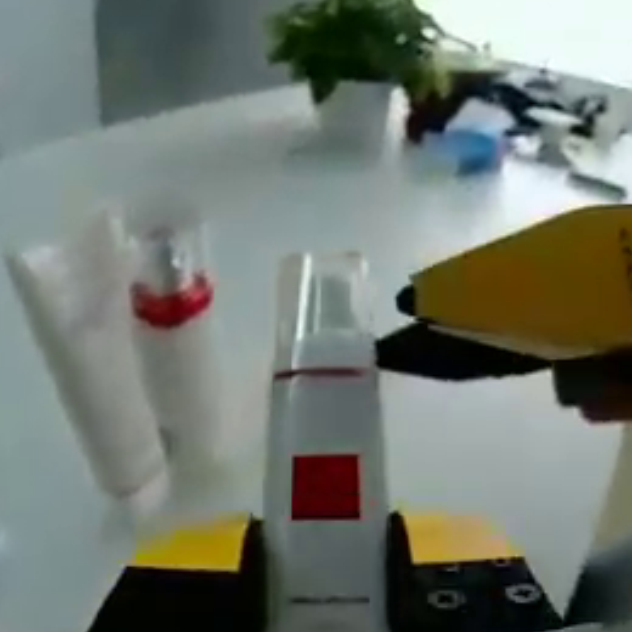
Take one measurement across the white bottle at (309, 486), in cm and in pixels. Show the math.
Real size ~ 2.6 cm
Edge pixels: (266, 486), (385, 486)
Size in pixels = 385 - 266 = 119 px
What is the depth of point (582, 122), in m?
1.099
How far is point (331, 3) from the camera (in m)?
0.859
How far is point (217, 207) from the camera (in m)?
0.683
